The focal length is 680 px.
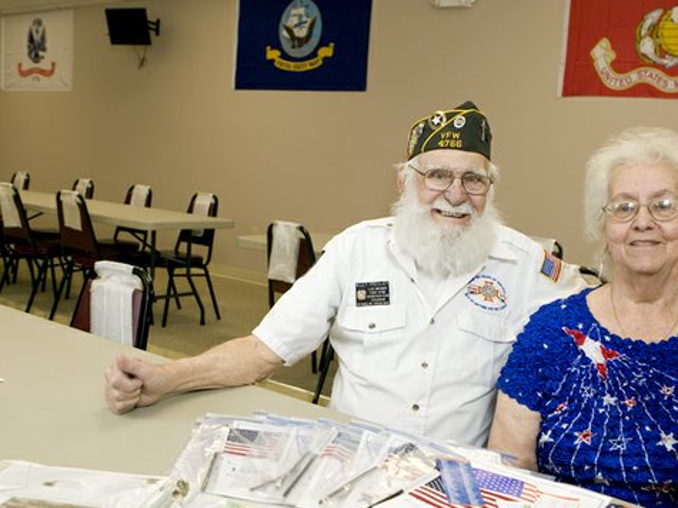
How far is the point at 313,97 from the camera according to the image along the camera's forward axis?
24.5ft

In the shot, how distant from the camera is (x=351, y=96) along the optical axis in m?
7.18

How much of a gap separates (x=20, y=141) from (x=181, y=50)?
12.5 feet

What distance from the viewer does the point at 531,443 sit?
62.5 inches

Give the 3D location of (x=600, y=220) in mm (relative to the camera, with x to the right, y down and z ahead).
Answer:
(639, -81, 1672)

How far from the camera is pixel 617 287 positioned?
1.62m

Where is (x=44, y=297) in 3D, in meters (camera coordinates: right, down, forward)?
(-2.71, 0.41, 6.34)

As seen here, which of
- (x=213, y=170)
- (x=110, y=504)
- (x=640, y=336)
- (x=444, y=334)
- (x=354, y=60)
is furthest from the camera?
(x=213, y=170)

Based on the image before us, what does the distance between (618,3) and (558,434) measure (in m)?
4.98

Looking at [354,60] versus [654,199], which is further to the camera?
[354,60]

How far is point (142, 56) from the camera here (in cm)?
908

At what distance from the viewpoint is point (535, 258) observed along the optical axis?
2020mm

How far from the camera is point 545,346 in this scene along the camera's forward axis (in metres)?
1.58

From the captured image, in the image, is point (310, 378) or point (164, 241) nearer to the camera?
point (310, 378)

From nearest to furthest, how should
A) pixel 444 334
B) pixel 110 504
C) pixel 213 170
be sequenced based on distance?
pixel 110 504
pixel 444 334
pixel 213 170

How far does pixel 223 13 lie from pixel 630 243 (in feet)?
24.4

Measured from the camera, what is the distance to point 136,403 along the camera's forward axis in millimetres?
1422

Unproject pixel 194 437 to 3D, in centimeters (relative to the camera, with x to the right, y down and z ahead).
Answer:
(-27, 35, 128)

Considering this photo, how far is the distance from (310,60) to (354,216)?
1758 millimetres

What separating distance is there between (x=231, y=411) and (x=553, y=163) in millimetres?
5078

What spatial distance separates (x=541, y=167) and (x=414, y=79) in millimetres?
1574

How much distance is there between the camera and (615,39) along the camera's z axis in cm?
556

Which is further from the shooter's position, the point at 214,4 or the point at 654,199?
the point at 214,4
